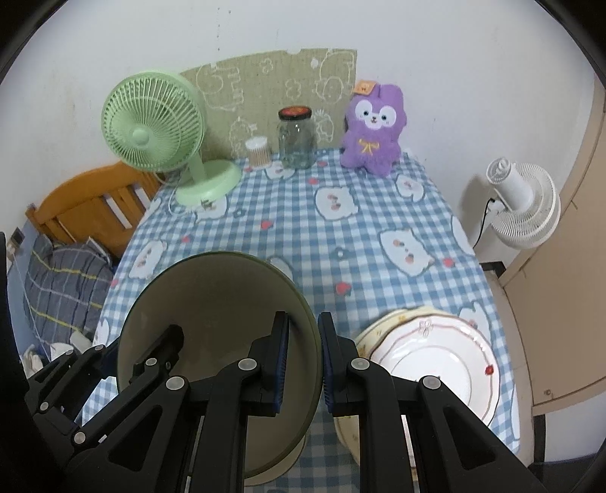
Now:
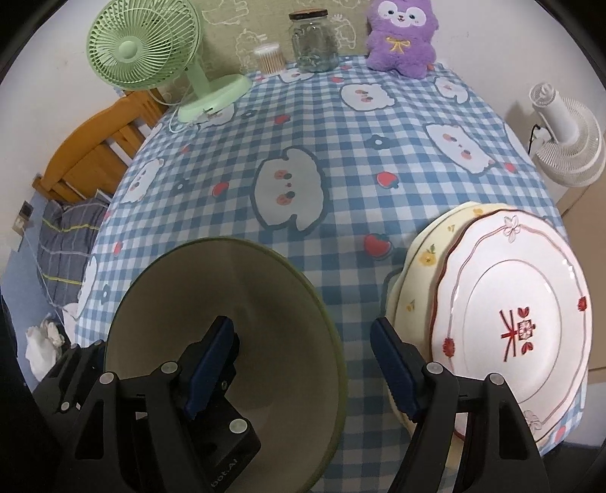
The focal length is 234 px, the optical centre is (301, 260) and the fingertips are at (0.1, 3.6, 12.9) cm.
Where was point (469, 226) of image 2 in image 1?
[391, 331]
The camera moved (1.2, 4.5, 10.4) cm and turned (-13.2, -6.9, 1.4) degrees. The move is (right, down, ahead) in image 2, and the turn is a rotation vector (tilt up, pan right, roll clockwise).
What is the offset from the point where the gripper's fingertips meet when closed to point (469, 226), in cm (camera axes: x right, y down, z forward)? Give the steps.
Match in image 1: (391, 331)
Lens distortion: too large to triangulate
Estimated depth ≈ 12.8 cm
Right of the camera ≈ 11.4 cm
Down from the camera ≈ -2.3 cm
Offset = (right, down, depth) − fingertips = (11.4, -2.3, 12.8) − (0.1, 3.6, 12.9) = (11.3, -5.9, -0.1) cm
If I closed now, would that point be between the fingertips? no
